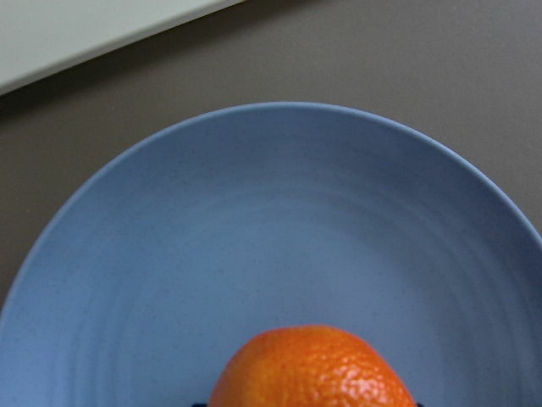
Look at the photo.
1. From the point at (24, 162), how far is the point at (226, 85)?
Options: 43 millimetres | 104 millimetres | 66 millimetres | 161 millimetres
104 millimetres
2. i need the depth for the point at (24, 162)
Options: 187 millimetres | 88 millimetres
187 millimetres
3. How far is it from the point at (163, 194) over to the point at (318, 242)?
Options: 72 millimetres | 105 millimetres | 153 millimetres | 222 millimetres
72 millimetres
